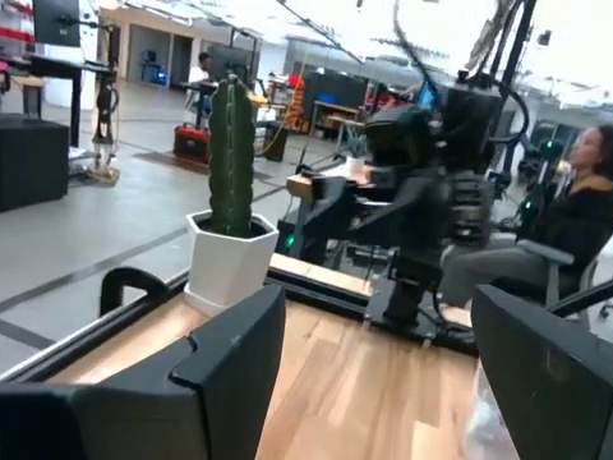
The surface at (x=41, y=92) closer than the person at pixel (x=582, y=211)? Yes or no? No
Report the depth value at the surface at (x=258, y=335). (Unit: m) Approximately 0.082 meters
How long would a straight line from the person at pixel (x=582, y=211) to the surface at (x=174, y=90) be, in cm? Approximately 542.8 centimeters
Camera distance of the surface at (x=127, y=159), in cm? Approximately 526.7 centimeters
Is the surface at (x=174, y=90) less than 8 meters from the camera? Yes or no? Yes
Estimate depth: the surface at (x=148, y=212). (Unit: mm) Approximately 3652 millimeters
